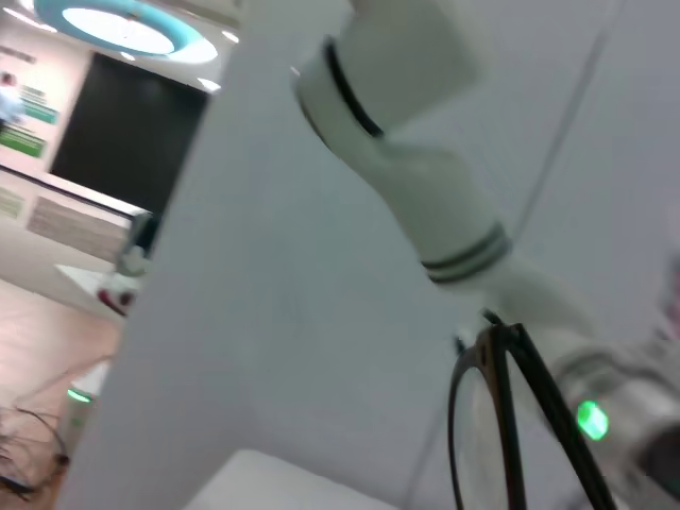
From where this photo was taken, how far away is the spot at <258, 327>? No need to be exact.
74 centimetres.

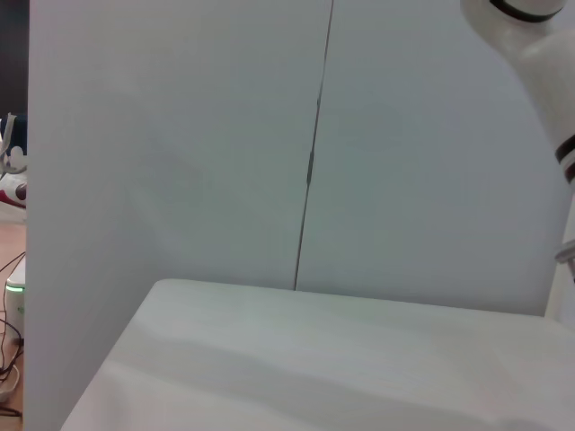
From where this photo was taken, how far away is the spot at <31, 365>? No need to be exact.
81 centimetres.

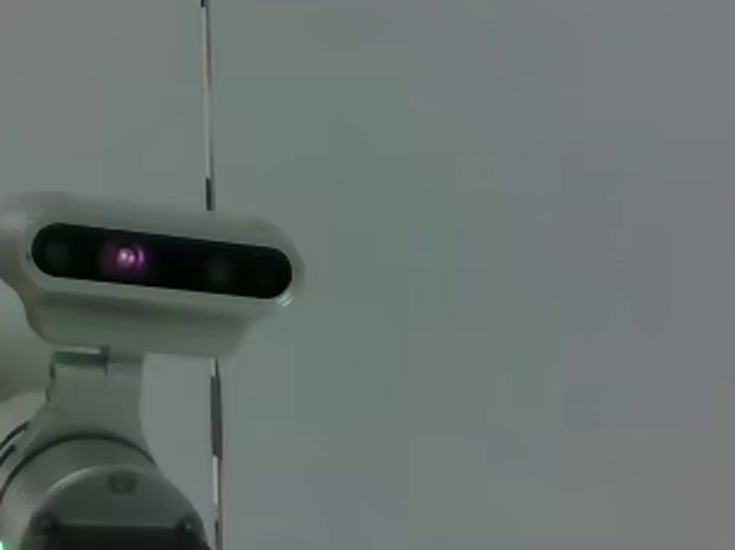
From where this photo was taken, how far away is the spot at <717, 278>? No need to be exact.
80 centimetres.

